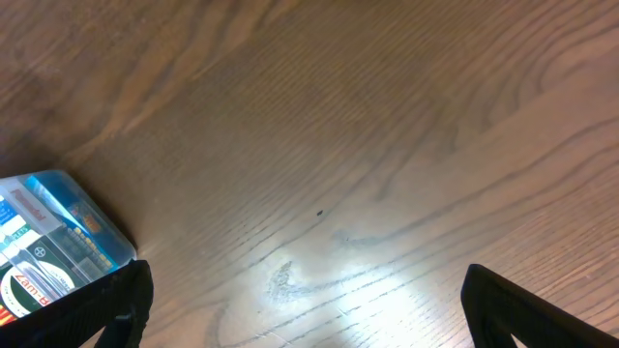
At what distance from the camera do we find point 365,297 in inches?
11.84

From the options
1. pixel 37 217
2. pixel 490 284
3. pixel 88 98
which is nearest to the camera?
pixel 490 284

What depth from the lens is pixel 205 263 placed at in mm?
294

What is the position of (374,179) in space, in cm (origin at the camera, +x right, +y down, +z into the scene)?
(6.1, 0.6, 27.9)

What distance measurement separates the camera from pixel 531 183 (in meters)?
0.280

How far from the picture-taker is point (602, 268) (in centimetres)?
29.5

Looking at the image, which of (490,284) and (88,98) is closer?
(490,284)

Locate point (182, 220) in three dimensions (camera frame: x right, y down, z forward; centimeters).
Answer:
(-11.4, 4.4, 28.7)

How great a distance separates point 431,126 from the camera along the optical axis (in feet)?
0.888

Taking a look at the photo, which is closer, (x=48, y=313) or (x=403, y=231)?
(x=48, y=313)

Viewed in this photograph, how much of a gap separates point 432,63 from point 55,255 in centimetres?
33.7

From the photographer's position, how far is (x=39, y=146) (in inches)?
10.77

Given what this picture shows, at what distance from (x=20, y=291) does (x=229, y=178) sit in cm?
17.8

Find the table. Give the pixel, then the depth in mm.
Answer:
(319, 266), 295 mm

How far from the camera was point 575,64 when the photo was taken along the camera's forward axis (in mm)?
261

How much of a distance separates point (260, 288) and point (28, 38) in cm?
29.2

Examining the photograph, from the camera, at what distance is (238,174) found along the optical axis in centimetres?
27.8

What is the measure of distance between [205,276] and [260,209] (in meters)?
0.086
